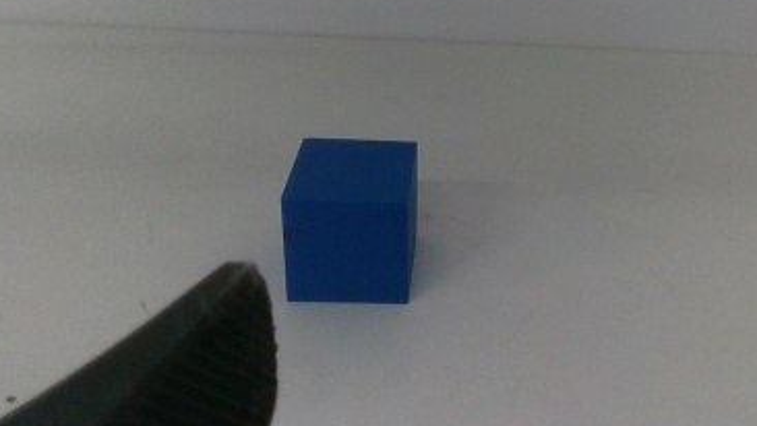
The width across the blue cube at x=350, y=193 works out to 5.2 centimeters.
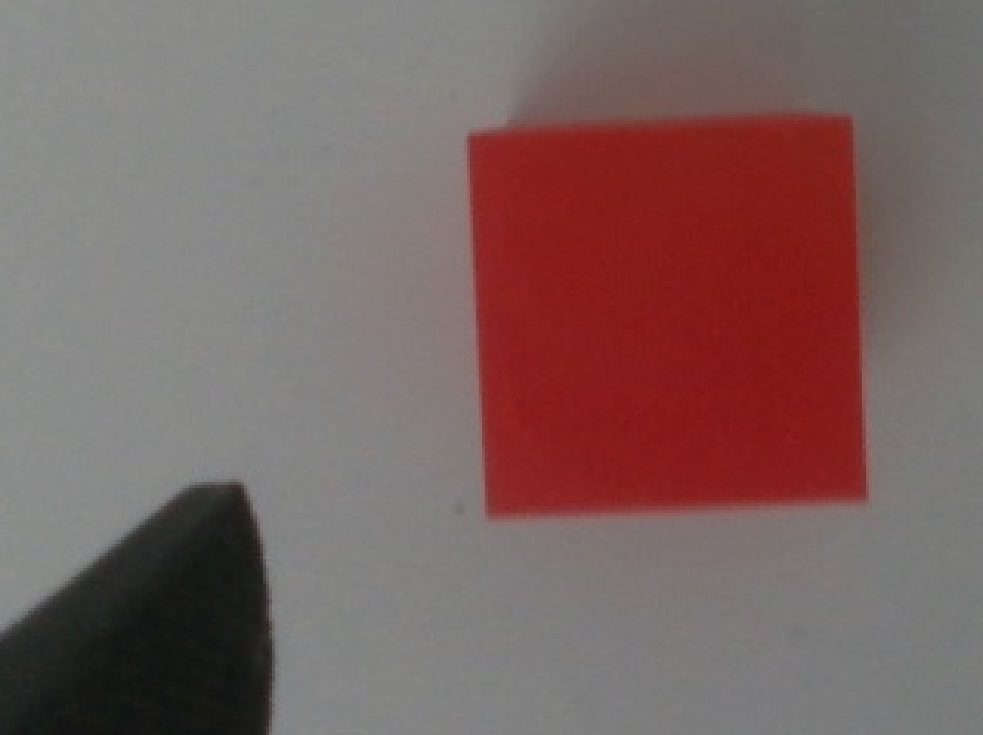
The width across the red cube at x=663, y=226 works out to 4.9 centimeters.
